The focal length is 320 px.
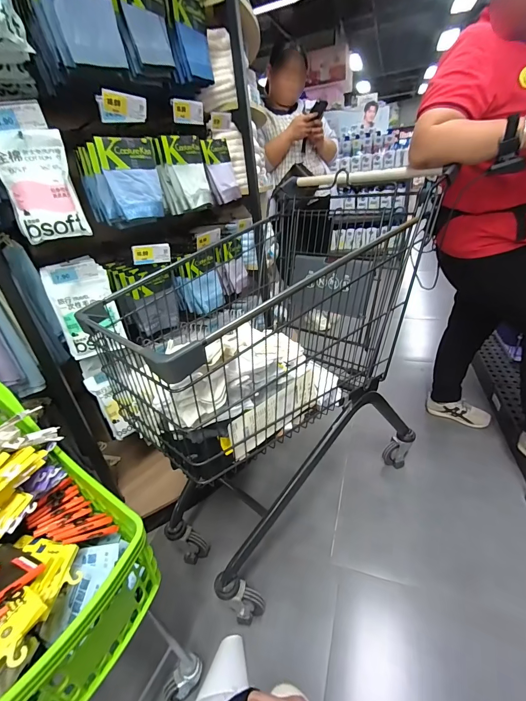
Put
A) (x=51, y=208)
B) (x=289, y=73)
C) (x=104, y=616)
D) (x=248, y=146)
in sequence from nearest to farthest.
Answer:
(x=104, y=616) < (x=51, y=208) < (x=248, y=146) < (x=289, y=73)

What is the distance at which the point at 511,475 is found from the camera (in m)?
1.168

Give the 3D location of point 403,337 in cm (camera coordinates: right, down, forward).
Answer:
(69.3, -6.4, 160.8)

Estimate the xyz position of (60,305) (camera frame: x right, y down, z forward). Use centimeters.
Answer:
(-51.0, -11.3, 81.2)

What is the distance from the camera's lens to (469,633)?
2.440ft

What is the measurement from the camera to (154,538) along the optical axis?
102.3cm

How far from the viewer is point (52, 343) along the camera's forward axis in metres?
0.942

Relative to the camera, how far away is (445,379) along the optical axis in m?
1.442

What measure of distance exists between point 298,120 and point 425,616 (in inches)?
83.02

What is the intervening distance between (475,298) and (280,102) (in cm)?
155.6

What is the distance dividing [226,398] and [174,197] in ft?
2.276

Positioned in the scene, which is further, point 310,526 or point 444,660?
point 310,526

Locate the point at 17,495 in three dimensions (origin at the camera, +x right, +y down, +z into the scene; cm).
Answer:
(-37.4, 22.1, 48.1)

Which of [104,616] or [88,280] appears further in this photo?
[88,280]

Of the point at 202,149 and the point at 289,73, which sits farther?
the point at 289,73

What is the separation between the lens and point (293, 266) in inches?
42.78

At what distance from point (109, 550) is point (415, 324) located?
4.857 ft

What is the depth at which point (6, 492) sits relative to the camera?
462mm

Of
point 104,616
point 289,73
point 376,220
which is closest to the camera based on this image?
point 104,616

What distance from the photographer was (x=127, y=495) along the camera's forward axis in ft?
3.605

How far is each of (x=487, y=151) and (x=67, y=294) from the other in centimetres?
104.8

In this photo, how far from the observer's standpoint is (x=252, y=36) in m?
1.252

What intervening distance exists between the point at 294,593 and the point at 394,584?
27.8 cm
